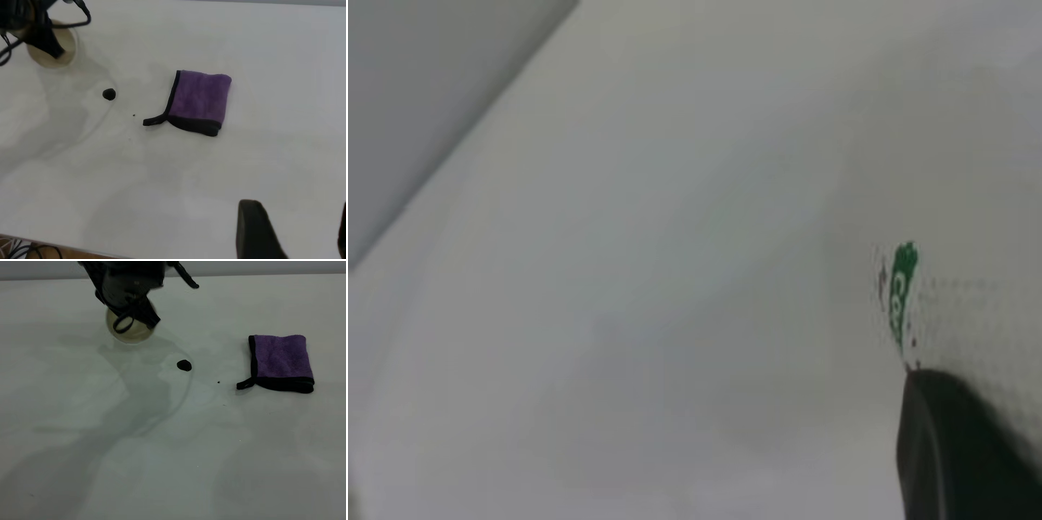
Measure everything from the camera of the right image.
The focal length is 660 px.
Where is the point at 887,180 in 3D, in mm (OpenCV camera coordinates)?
(69, -33, 250)

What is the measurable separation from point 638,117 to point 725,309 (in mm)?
107

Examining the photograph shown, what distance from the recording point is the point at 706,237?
30.4 centimetres

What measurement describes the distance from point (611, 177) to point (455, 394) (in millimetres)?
198

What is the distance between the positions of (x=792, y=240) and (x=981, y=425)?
0.175m

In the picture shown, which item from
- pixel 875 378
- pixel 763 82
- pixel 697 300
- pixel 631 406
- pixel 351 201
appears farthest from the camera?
pixel 351 201

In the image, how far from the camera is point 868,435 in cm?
25.8

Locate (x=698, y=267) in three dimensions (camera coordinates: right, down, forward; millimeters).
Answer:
(-2, 0, 307)

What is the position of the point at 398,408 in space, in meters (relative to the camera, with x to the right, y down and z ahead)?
(-0.220, 0.102, 0.486)

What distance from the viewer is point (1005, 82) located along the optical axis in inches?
8.81

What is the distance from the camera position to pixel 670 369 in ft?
1.052

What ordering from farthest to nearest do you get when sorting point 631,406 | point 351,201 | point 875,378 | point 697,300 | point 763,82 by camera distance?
1. point 351,201
2. point 631,406
3. point 697,300
4. point 763,82
5. point 875,378

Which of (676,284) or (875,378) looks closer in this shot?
(875,378)

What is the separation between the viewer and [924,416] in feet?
0.354

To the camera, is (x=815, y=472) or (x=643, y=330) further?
(x=643, y=330)

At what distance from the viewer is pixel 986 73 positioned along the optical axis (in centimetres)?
22.8

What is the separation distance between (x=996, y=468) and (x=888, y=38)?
0.194 m

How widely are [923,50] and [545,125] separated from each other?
215 millimetres

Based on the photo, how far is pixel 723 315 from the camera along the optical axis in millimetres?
299

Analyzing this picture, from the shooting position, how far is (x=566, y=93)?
0.364 meters

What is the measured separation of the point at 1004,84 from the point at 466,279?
13.11 inches

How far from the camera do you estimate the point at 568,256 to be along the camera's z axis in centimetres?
36.5

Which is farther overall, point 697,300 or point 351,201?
point 351,201
